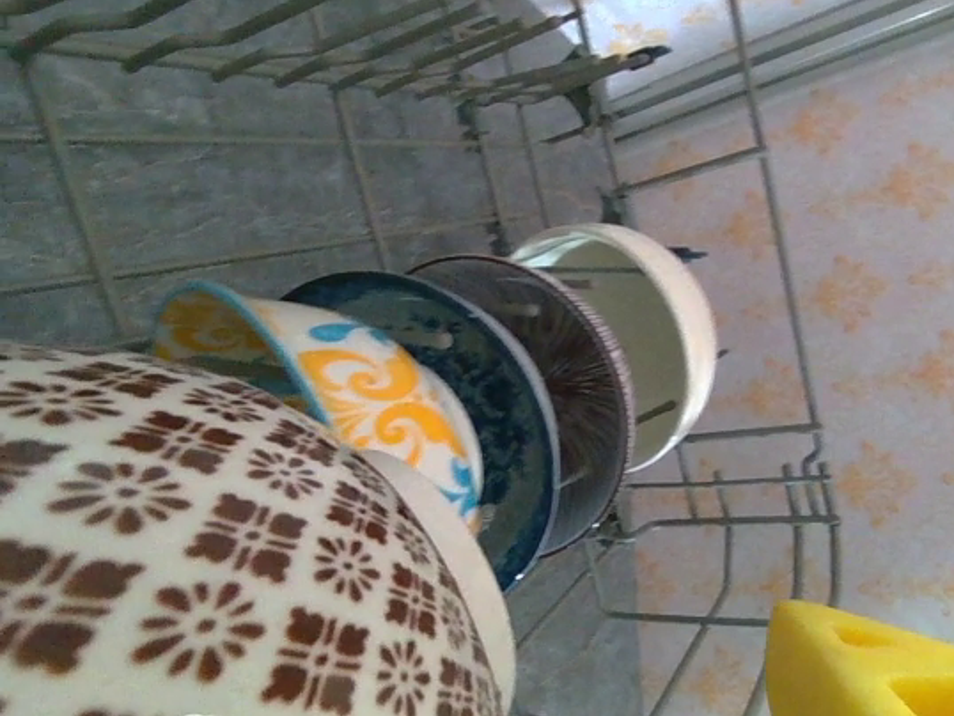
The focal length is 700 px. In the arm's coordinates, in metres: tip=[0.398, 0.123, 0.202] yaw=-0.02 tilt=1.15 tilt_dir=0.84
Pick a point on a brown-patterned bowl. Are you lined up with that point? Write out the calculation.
Brown-patterned bowl: at (238, 626)
Spot straight below the gripper: (29, 612)
Offset right in the picture ≈ -0.045 m, ignoring height (the point only appears right of the landing spot because of the viewpoint)
Offset up in the picture ≈ 0.002 m
Picture right, in the arm's axes = (cos(yaw), sin(yaw)) = (cos(-0.02), sin(-0.02)) = (1.000, -0.020)
Picture up, in the arm's axes = (-sin(yaw), cos(yaw)) = (0.020, 1.000)
Move = offset right × picture right + offset up × picture up = -0.045 × (1.000, -0.020) + 0.002 × (0.020, 1.000) = (-0.045, 0.003) m
New position = tip + move = (0.398, 0.123) + (-0.045, 0.003) = (0.353, 0.126) m
Distance to move = √((-0.045)² + 0.003²) = 0.045 m
Lined up (within 0.02 m)? 0.045 ≥ 0.02, so no
